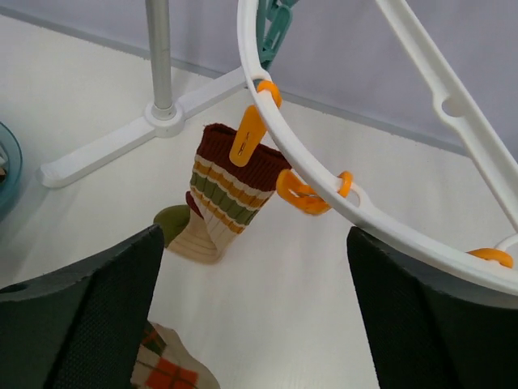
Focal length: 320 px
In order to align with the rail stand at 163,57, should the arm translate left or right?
The lateral correction needed for the rail stand at 163,57 is to the left.
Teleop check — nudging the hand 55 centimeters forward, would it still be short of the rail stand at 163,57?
No.
